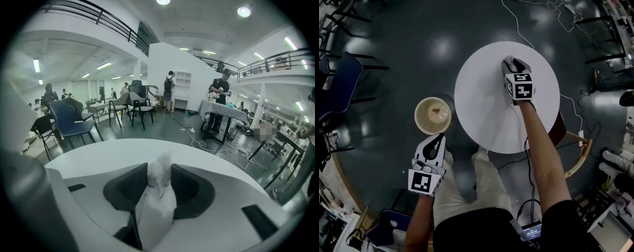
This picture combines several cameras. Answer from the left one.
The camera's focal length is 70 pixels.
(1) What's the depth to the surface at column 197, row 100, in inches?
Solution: The camera is 139.1 in from the surface at column 197, row 100.
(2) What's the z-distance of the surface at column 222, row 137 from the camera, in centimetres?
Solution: Roughly 160.4 cm.
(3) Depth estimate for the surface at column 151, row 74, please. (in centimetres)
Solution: Its depth is about 363.3 cm.
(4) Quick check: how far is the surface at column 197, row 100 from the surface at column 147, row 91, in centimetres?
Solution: approx 257.5 cm
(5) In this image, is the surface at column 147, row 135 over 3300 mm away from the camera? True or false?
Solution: false
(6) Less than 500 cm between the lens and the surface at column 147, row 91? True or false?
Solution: true
